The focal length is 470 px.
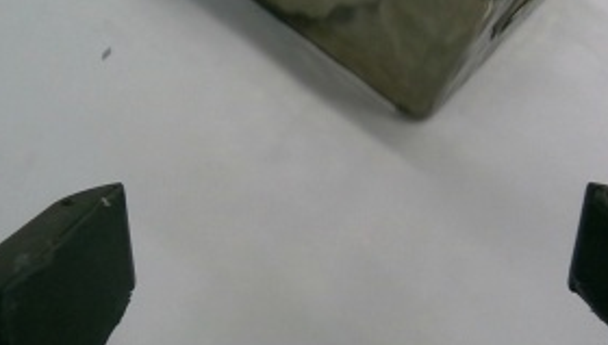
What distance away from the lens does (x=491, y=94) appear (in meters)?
0.228

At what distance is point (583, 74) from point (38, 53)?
0.266 metres

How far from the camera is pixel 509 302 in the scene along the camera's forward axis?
0.595ft

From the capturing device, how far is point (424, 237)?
0.191 m

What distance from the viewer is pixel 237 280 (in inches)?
6.94

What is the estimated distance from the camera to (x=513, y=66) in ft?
0.779

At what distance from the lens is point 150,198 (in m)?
0.188

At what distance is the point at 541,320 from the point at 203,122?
159 mm

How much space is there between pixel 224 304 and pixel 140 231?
44 mm

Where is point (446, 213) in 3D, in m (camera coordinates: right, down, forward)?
(0.060, 0.017, 0.197)

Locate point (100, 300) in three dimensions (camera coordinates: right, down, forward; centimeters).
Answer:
(-3.3, 2.1, 7.7)

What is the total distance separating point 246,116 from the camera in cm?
21.0

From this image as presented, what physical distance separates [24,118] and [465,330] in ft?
0.649

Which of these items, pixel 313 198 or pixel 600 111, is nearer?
pixel 313 198

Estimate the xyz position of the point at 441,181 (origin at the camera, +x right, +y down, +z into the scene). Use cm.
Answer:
(6.0, 0.4, 20.3)

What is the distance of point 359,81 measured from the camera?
224 millimetres

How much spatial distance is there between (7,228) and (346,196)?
0.429 feet

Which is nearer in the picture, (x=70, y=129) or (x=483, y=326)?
(x=483, y=326)

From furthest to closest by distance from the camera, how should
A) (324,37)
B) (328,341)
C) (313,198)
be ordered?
(324,37) → (313,198) → (328,341)

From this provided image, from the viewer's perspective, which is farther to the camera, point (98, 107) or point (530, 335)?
point (98, 107)

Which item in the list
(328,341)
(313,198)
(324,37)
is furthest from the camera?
(324,37)

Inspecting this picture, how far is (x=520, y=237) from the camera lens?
0.638 ft
